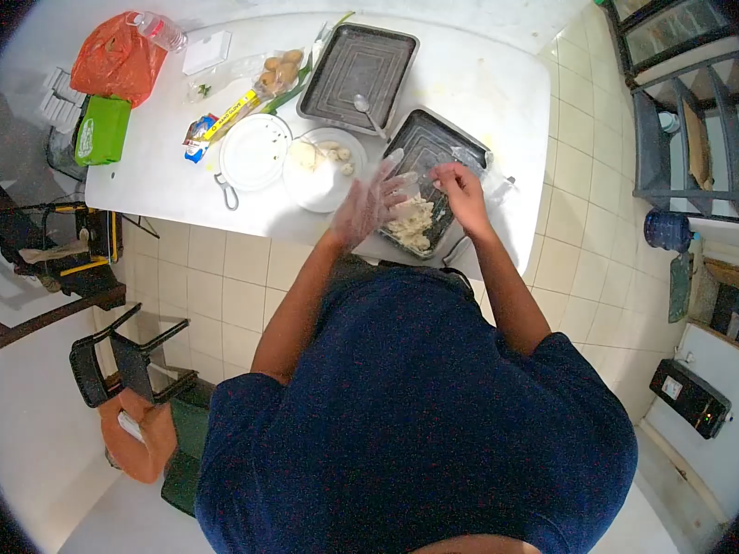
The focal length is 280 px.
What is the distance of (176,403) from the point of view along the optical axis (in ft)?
4.480

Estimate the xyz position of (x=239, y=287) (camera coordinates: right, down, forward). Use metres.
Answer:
(-0.742, 0.059, 1.506)

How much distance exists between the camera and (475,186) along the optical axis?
439 mm

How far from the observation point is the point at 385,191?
1.643 feet

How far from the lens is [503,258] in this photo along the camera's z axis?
1.438 ft

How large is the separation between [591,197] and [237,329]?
2.355 m

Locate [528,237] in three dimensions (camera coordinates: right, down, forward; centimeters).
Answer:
(43.6, -10.7, 68.5)

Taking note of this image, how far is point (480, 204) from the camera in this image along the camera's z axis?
0.440 metres

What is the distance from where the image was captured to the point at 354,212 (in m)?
0.441

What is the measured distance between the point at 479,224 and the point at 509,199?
301 millimetres

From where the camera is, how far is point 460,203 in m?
0.438

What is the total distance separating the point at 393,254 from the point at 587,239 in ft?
4.905

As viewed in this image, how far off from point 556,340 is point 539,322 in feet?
0.151

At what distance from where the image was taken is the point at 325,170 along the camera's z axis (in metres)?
0.675

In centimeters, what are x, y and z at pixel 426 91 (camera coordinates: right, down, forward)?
(15.5, -51.3, 65.1)

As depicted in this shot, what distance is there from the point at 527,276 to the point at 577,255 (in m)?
0.401

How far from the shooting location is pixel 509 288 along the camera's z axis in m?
0.431

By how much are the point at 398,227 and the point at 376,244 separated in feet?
0.245
